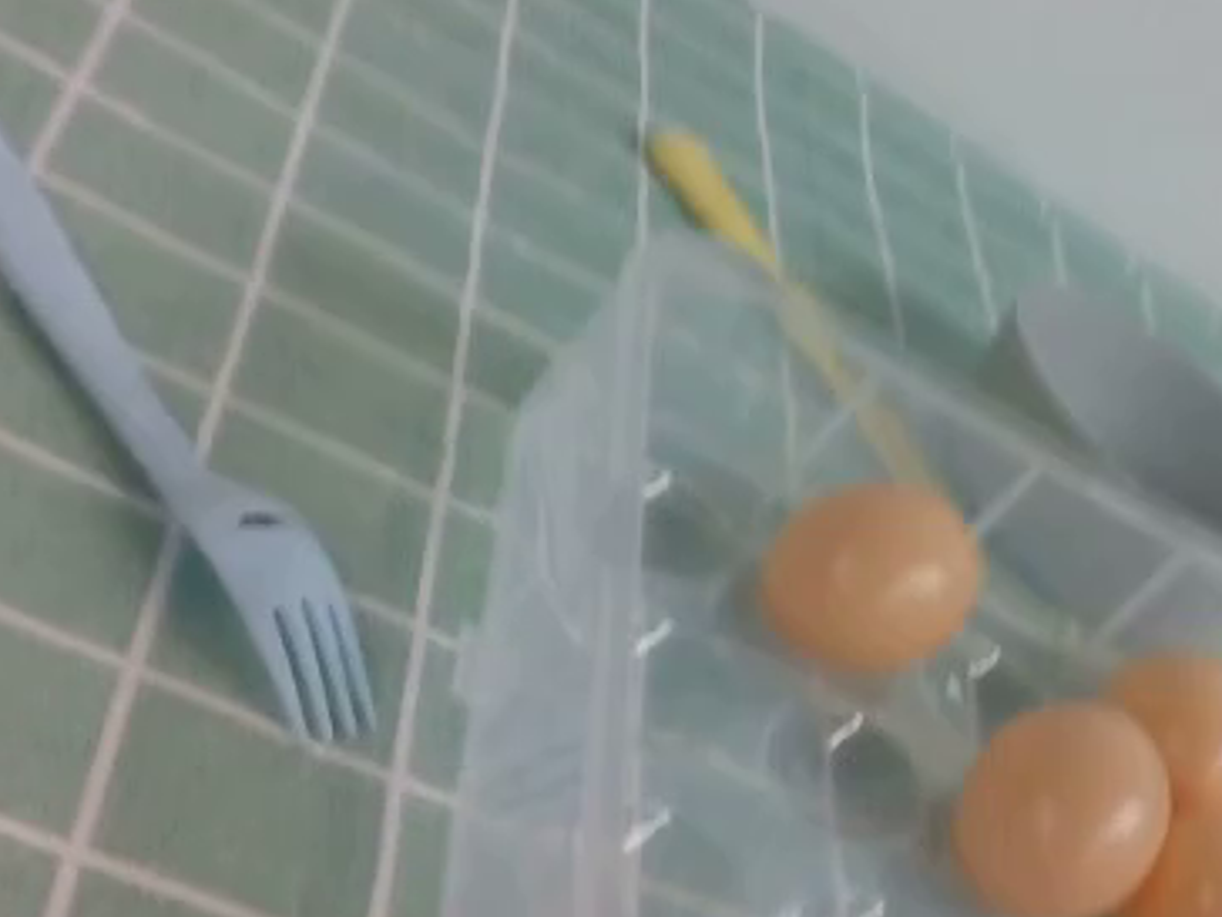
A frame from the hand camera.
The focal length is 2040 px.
(1) How wide is the smooth orange-tan egg seen at (874,569) from the gripper's point of view, in cm? Number only.
Solution: 4.8
(2) hey which is further back, the blue fork or the smooth orange-tan egg seen at (874,569)
Solution: smooth orange-tan egg
